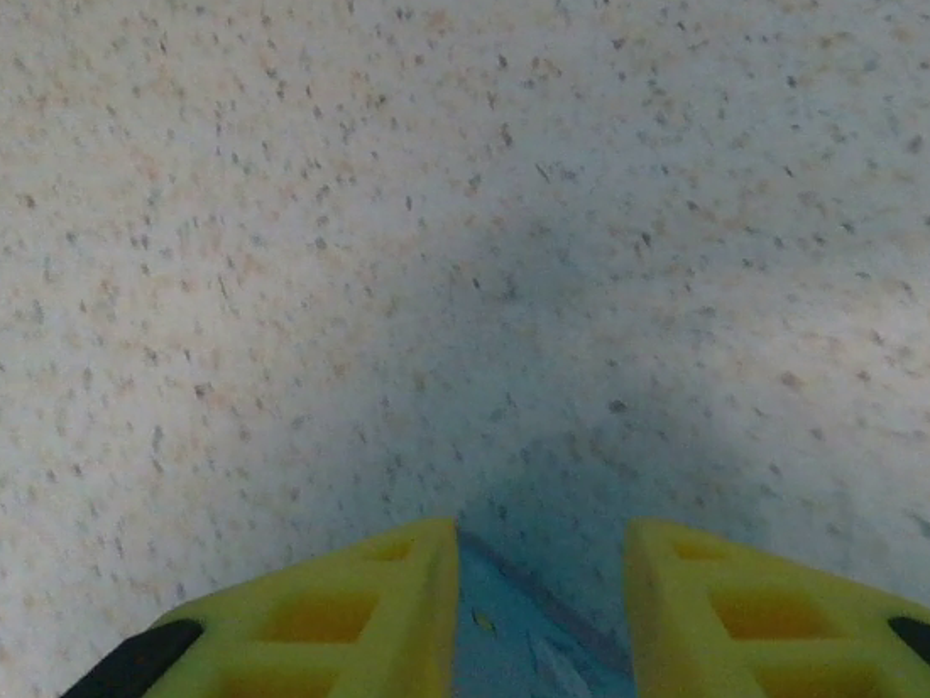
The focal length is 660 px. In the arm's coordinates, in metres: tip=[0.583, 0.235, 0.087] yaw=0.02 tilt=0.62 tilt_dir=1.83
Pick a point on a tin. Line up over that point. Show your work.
Tin: at (518, 654)
Going straight down, the gripper lands at: (584, 490)
Error right in the picture ≈ -0.016 m
Error up in the picture ≈ -0.037 m
Picture right, in the arm's axes = (cos(yaw), sin(yaw)) = (cos(0.02), sin(0.02)) = (1.000, 0.020)
Picture up, in the arm's axes = (-sin(yaw), cos(yaw)) = (-0.020, 1.000)
Move = error right * picture right + error up * picture up = -0.016 * (1.000, 0.020) + (-0.037) * (-0.020, 1.000) = (-0.015, -0.037) m
Goal = tip + move = (0.583, 0.235) + (-0.015, -0.037) = (0.568, 0.198) m
Distance to move = sqrt((-0.015)^2 + (-0.037)^2) = 0.040 m
Already lined up (within 0.02 m)? 0.040 >= 0.02, so no
